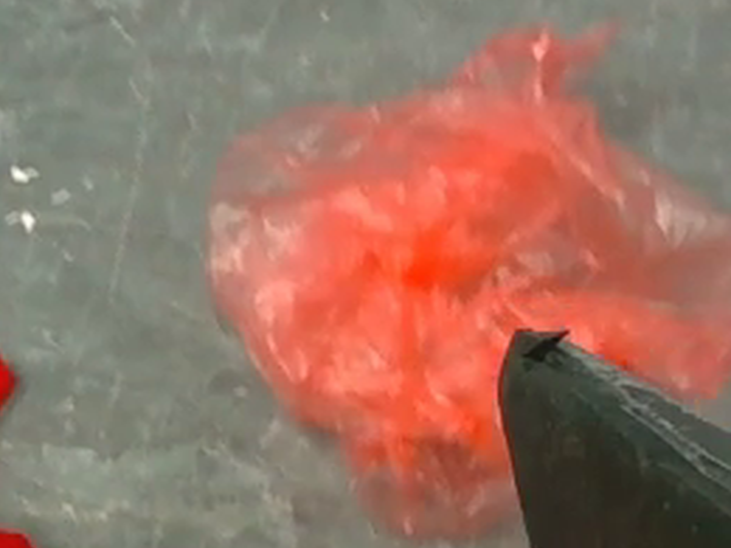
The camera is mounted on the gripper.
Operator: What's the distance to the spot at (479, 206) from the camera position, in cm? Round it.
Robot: 41cm
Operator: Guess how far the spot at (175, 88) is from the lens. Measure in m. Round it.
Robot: 0.53m
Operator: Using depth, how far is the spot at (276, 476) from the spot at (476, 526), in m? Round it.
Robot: 0.07m
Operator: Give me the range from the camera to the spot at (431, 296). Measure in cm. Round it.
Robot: 41cm
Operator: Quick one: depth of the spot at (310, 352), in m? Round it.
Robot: 0.41m
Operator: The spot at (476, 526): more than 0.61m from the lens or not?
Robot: no
